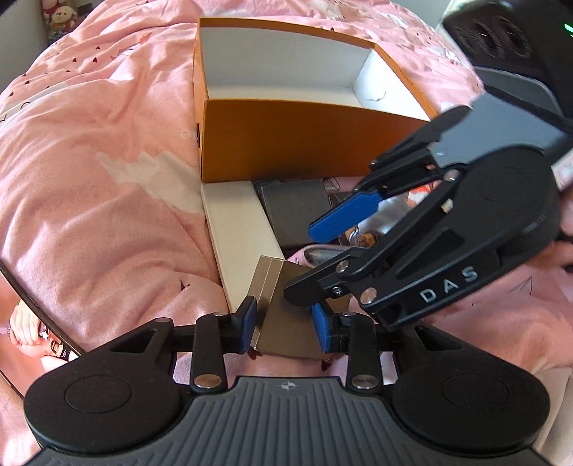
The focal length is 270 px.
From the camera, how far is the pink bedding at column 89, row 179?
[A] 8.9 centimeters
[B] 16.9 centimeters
[B] 16.9 centimeters

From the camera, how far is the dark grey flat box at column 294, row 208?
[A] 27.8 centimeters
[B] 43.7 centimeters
[A] 27.8 centimeters

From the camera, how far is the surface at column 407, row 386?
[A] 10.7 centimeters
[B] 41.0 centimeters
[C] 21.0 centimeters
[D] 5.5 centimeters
[D] 5.5 centimeters

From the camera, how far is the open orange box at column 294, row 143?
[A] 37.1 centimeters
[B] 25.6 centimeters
[B] 25.6 centimeters

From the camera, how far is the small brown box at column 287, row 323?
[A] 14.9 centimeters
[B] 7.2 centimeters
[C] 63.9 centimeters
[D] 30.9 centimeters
[A] 14.9 centimeters

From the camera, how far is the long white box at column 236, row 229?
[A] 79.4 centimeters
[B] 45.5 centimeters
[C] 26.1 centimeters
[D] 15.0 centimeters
[C] 26.1 centimeters

